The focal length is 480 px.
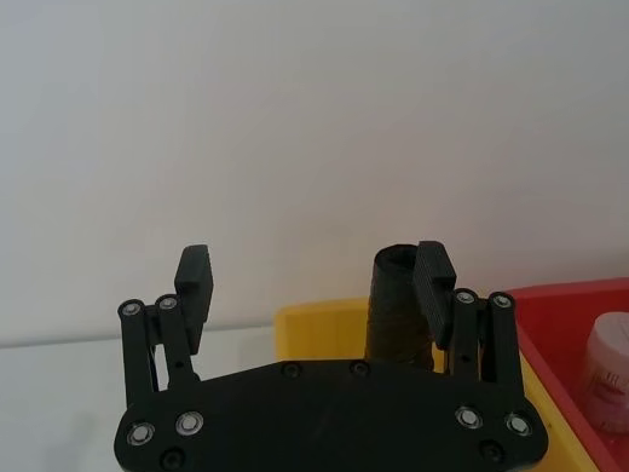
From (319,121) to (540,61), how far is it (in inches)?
7.35

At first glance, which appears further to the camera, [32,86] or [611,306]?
[611,306]

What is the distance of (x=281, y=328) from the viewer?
1.325 ft

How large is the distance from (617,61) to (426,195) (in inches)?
7.59

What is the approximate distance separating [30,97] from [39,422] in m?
0.273

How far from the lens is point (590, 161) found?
0.440 metres

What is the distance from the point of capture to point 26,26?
0.307 m

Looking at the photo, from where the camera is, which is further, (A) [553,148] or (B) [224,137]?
(A) [553,148]

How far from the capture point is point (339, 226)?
1.370ft

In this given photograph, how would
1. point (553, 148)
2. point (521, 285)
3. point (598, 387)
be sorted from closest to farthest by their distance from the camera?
point (598, 387) < point (553, 148) < point (521, 285)

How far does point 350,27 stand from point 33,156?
0.858ft

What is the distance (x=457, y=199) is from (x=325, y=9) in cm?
19.9

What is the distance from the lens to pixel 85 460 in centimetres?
37.3

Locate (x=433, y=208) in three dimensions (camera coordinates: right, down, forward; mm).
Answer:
(106, -25, 428)

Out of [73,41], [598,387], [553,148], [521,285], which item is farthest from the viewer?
[521,285]

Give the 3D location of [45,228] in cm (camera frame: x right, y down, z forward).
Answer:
(-22.8, -0.7, 39.3)

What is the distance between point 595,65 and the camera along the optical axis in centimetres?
39.7

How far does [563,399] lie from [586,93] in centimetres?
25.6

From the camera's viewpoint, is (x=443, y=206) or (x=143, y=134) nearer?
(x=143, y=134)

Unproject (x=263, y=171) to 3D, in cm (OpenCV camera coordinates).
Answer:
(-4.2, -5.3, 38.6)

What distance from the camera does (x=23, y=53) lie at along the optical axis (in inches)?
12.44

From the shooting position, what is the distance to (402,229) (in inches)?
16.92

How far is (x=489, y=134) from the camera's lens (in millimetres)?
406
